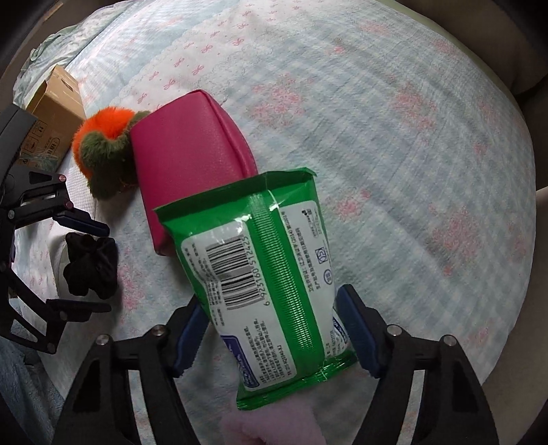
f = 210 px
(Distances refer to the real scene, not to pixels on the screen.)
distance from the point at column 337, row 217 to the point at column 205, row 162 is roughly 0.081 metres
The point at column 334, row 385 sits 0.107 metres from the camera.
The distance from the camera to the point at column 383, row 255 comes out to 0.116 metres.
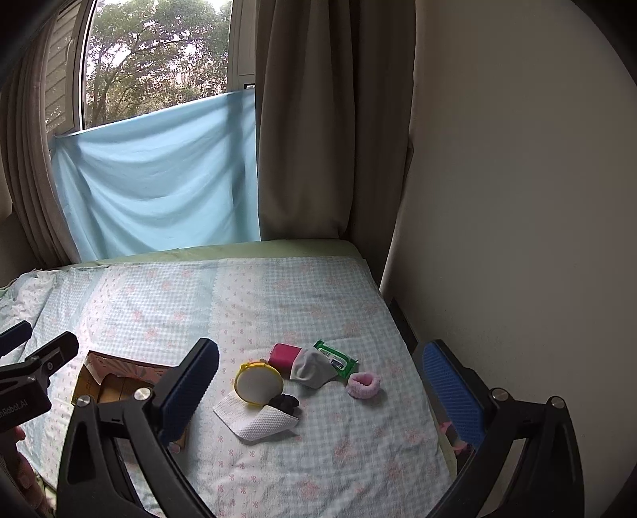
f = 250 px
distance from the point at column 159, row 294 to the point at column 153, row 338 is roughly 0.191 metres
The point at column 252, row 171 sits 1.014 metres from the camera.
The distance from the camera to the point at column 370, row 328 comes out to 0.671 metres.
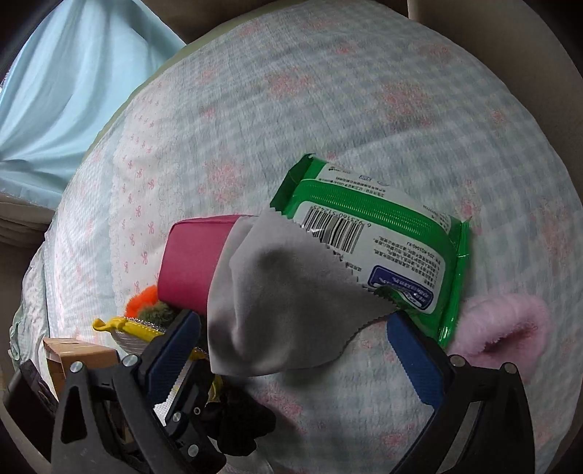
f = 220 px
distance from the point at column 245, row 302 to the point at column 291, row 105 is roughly 0.170 metres
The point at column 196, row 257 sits 0.136 metres from the camera.
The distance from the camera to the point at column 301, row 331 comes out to 0.113 metres.
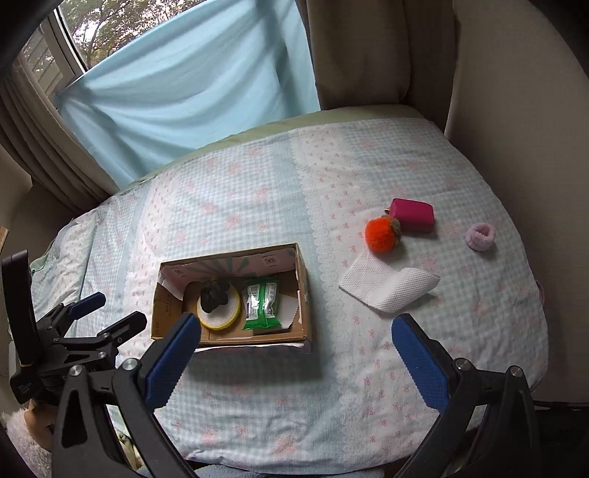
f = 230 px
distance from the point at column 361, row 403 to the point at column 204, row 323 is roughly 0.357 metres
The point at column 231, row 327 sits 0.449 metres from the camera.
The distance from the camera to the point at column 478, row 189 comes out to 0.455 metres.
